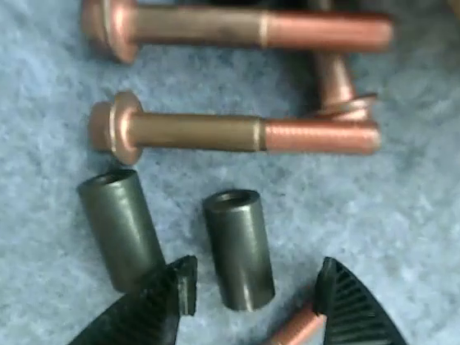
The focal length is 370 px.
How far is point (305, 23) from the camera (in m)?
0.087
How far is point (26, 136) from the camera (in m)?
0.113
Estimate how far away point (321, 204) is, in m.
0.119
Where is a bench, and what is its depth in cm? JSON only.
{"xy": [21, 164], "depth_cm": 11.6}
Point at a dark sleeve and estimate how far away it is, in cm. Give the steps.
Location: (240, 249)
Opposite edges: (229, 190), (252, 310)
Apparent size = √((252 − 229)² + (310 − 190)²) = 122 px
Actual size ≈ 3.8 cm
Distance = focal length × actual size ÷ apparent size = 370 × 3.8 ÷ 122 = 11.5 cm
